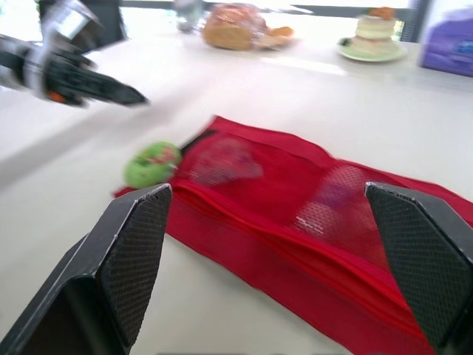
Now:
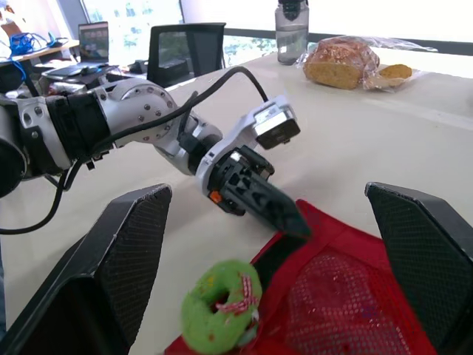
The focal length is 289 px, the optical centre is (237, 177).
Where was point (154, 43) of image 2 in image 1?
[42, 18]
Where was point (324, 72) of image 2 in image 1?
[220, 36]
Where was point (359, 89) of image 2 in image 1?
[252, 49]
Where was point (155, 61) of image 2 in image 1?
hidden
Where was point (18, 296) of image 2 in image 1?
out of view
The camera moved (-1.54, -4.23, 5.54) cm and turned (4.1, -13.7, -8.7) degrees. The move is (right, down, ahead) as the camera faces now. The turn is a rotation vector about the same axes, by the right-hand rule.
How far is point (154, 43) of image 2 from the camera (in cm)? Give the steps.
Match in image 1: (42, 18)
Lens distortion: small
Without the rotation = (42, 18) rotated by (-4.1, 13.7, 8.7) degrees = (155, 40)
Disparity in y = 40 − 43 = -3 px, too small to triangulate
Estimated depth ≈ 138.4 cm
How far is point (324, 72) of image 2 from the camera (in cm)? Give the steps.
Match in image 1: (220, 36)
Lens distortion: small
Without the rotation = (220, 36) rotated by (-4.1, 13.7, 8.7) degrees = (309, 62)
Disparity in x = 309 − 324 = -15 px
Pixels from centre = 309 − 237 = 72 px
Depth = (focal length × move right − pixels from centre × move ahead) / disparity = (289 × (-1.54) − 72 × 5.54) / (-15) = (-445.06 − 398.88) / (-15) = -843.94 / (-15) = 56.3 cm
